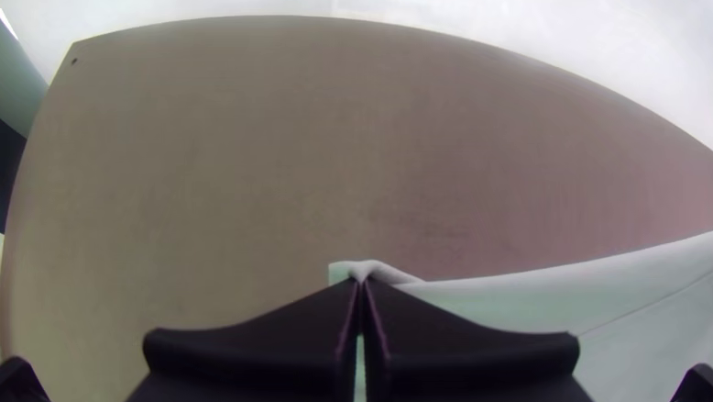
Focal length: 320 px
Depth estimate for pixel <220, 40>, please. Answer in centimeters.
around 18.3 cm
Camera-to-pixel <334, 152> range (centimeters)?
around 16.7 cm
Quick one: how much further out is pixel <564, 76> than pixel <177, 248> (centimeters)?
around 6.4 cm
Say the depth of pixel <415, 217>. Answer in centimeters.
around 16.1 cm
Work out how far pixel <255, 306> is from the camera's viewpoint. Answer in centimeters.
around 14.1 cm
